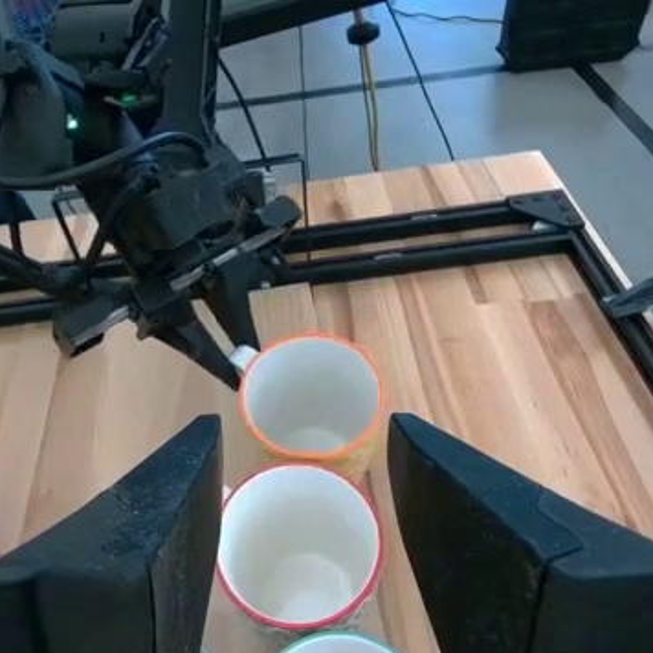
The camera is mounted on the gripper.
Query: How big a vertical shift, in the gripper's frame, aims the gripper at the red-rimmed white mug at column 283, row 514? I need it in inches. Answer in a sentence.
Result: In the gripper's frame, the red-rimmed white mug at column 283, row 514's up/down displacement from the approach line is 6.2 inches down.
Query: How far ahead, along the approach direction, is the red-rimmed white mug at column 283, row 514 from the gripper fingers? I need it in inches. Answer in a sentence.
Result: The approach-axis offset between the TCP and the red-rimmed white mug at column 283, row 514 is 7.2 inches.
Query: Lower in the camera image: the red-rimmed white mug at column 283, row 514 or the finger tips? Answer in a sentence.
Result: In the camera image, the red-rimmed white mug at column 283, row 514 appears lower than the finger tips.
